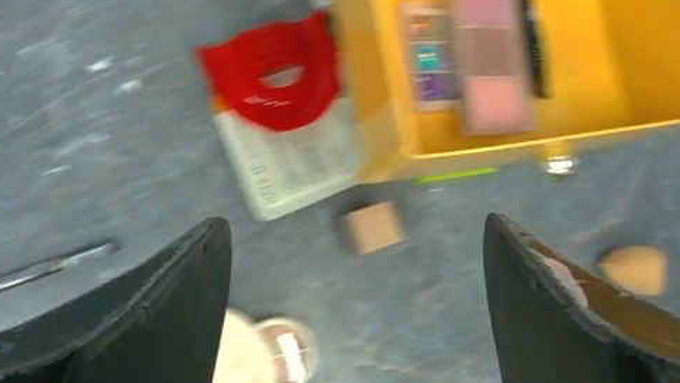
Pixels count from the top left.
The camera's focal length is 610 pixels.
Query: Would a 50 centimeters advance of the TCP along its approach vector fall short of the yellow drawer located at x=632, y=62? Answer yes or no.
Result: no
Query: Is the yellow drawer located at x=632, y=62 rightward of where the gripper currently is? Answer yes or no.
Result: yes
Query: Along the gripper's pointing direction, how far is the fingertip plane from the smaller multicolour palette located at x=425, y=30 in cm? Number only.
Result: 22
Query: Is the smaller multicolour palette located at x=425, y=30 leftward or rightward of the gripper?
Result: right
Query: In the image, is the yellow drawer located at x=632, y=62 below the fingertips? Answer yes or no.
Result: no
